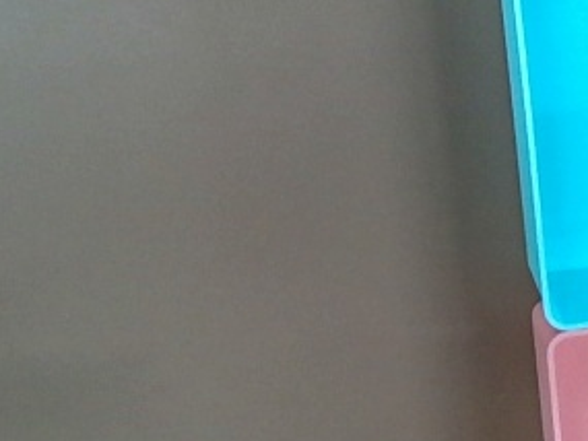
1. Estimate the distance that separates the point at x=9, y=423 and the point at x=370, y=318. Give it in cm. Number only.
29.0
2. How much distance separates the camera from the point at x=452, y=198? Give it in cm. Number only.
57.7
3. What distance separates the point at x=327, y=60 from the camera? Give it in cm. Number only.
56.8
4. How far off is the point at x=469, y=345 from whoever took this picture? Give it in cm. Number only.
59.6
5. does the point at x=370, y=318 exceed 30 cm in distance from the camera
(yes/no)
Yes
